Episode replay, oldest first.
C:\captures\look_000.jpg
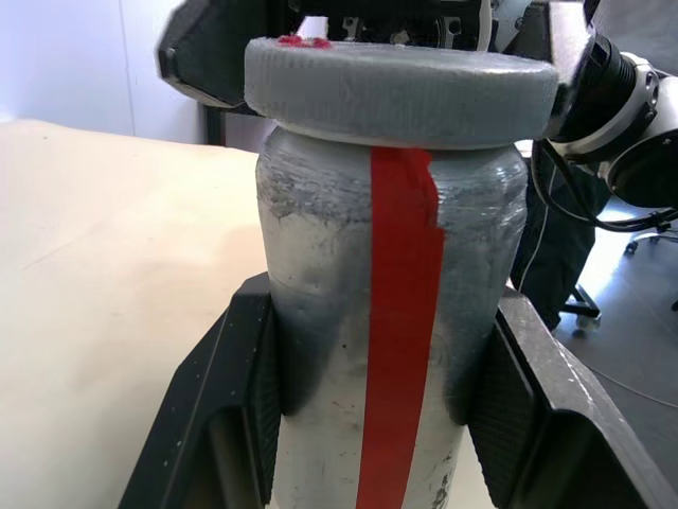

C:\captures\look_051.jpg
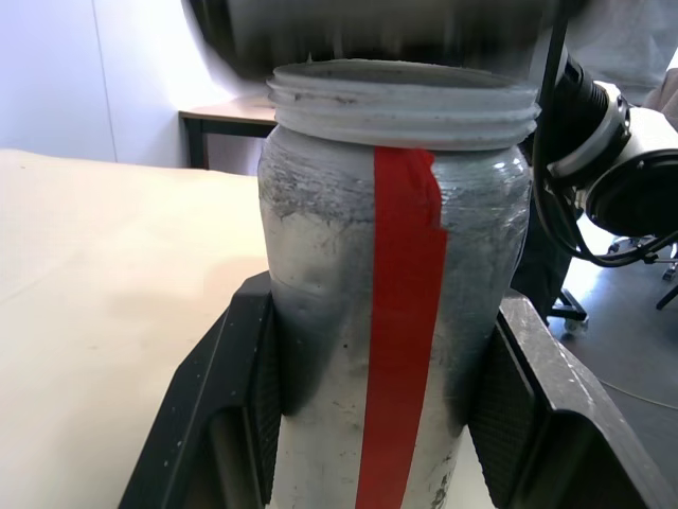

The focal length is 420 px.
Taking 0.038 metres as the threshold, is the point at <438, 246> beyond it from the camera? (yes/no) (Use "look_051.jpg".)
Yes
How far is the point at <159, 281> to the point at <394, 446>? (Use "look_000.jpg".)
About 0.269 metres
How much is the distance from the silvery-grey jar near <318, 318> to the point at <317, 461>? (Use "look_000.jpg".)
About 0.034 metres
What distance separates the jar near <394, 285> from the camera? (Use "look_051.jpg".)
About 0.060 metres
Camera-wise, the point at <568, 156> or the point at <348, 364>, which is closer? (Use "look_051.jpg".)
The point at <348, 364>
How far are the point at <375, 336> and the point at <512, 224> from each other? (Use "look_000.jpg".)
About 0.027 metres
